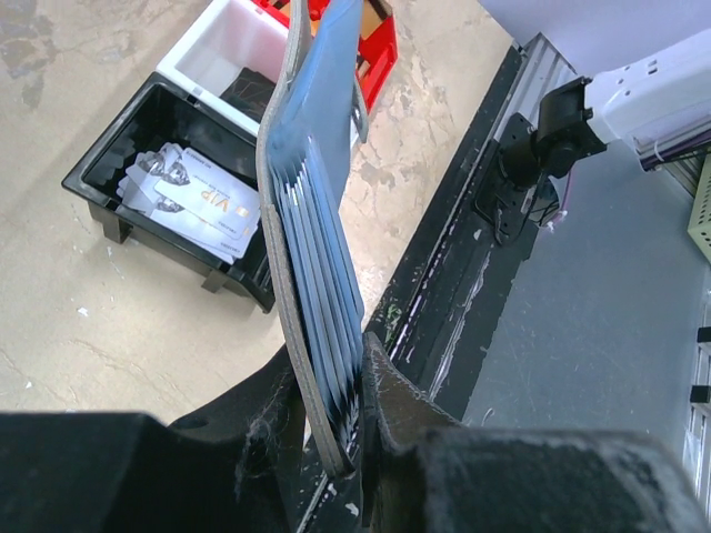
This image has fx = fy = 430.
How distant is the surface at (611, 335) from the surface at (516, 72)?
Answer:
436 millimetres
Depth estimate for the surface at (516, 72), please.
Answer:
689 millimetres
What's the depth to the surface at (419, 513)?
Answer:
31 millimetres
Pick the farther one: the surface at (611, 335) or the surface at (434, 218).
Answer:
the surface at (611, 335)
